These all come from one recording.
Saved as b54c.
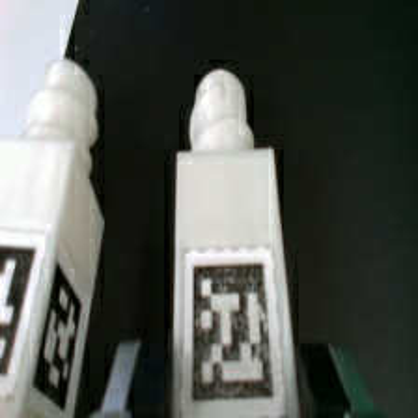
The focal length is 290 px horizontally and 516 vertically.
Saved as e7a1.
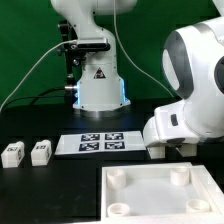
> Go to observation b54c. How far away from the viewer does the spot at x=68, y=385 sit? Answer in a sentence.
Its depth is about 81 millimetres.
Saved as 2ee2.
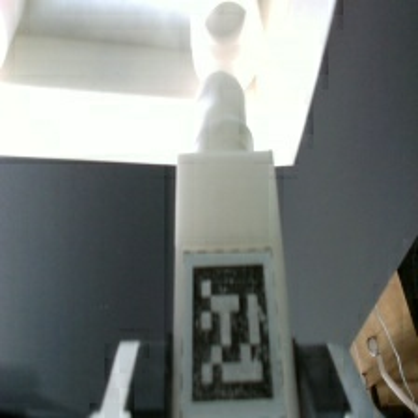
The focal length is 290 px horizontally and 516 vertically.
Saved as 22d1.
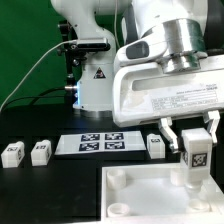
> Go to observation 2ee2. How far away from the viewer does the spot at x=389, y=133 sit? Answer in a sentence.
It's about 209 millimetres away.
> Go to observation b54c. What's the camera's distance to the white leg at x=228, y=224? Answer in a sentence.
It's about 81 millimetres away.
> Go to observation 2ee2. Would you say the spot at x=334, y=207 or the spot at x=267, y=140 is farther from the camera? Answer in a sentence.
It would be the spot at x=334, y=207.
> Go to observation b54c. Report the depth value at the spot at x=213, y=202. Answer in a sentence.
The camera is 83 millimetres from the spot at x=213, y=202.
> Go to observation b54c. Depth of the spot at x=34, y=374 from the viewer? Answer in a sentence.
Its depth is about 68 millimetres.
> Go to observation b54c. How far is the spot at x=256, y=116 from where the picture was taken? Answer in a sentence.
I'd estimate 132 millimetres.
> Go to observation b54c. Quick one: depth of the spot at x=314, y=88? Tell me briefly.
Roughly 138 millimetres.
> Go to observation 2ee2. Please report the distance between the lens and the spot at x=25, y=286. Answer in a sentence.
It's roughly 266 millimetres from the lens.
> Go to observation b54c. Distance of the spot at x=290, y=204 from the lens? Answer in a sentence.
The camera is 119 millimetres from the spot at x=290, y=204.
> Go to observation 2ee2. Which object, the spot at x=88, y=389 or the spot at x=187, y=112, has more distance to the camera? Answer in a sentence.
The spot at x=88, y=389 is further.
